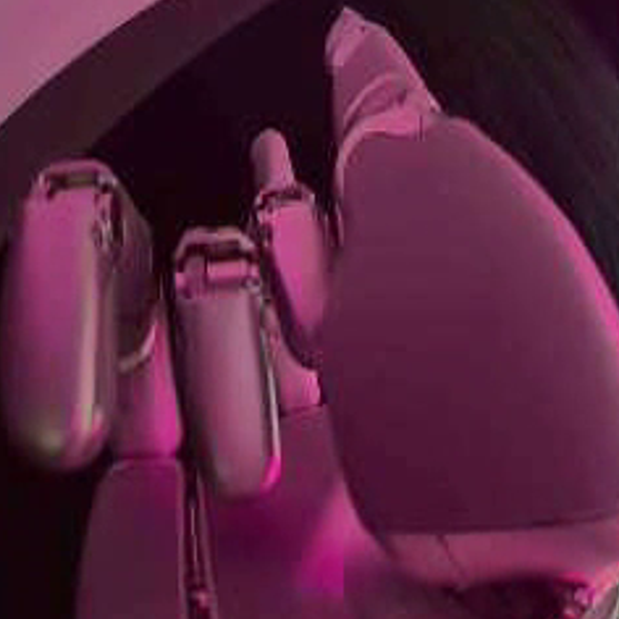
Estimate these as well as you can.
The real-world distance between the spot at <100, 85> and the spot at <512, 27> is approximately 65.3 in.
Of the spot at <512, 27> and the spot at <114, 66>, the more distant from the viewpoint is the spot at <512, 27>.
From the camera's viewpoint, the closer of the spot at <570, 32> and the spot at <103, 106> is the spot at <103, 106>.
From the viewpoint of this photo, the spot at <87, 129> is 9.5 in away.
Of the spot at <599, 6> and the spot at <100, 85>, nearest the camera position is the spot at <100, 85>.
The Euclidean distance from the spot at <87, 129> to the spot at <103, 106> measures 0.8 in.
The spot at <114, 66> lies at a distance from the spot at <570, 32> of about 90.8 in.
